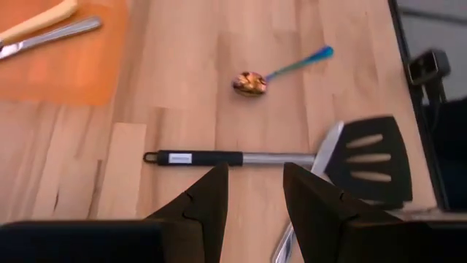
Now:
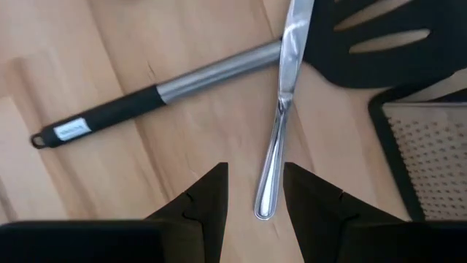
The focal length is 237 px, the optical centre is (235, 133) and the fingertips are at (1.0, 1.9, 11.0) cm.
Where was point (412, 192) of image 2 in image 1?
out of view
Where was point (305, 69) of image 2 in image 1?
[324, 176]
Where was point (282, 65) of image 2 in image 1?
[313, 169]
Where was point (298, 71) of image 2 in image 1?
[321, 175]
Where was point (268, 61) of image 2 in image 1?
[306, 164]
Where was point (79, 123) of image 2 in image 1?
[187, 156]
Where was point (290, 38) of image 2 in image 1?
[321, 156]
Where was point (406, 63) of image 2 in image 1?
[379, 191]
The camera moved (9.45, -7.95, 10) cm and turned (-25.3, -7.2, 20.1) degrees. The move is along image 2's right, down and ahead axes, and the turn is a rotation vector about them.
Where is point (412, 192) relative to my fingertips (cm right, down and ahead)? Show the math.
Same point in image 1: out of view, so can't triangulate
Depth ≈ 20.7 cm
Right of the camera ≈ 15.7 cm
Down from the camera ≈ 5.2 cm
Offset = (right, down, depth) − fingertips = (15.7, 5.2, 20.7) − (1.0, 1.9, 11.0) = (14.7, 3.3, 9.7) cm
Between the fingers? no
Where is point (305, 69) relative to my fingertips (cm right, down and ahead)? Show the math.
Same point in image 1: (324, 176)
Lens distortion: small
Without the rotation = (324, 176) rotated by (25.3, 7.2, -20.1) degrees = (356, 27)
Parallax in x = 356 − 305 = 51 px
Pixels from centre = 356 − 235 = 121 px
Depth = (focal length × move right − pixels from centre × move ahead) / parallax = (237 × 9.45 − 121 × 10) / 51 = (2239.65 − 1210) / 51 = 1029.65 / 51 = 20.2 cm
Right of the camera = (x − centre x) × depth / focal length = (305 − 235) × 20.2 / 237 = 6.0 cm
Down from the camera = (y − centre y) × depth / focal length = (69 − 133) × 20.2 / 237 = -5.5 cm
Offset = (right, down, depth) − fingertips = (6.0, -5.5, 20.2) − (1.0, 1.9, 11.0) = (5.0, -7.4, 9.2) cm
Between the fingers? no
